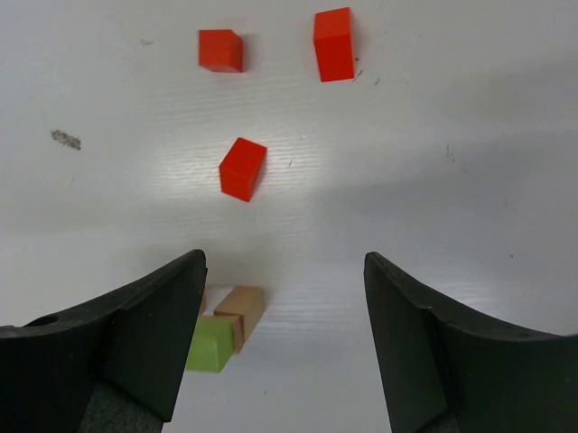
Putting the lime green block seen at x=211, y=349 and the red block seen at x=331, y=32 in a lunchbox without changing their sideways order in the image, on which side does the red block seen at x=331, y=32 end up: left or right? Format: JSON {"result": "right"}
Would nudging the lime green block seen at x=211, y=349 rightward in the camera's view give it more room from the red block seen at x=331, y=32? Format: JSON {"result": "no"}
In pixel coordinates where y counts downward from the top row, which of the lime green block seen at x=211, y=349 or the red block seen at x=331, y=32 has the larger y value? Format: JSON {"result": "the lime green block"}
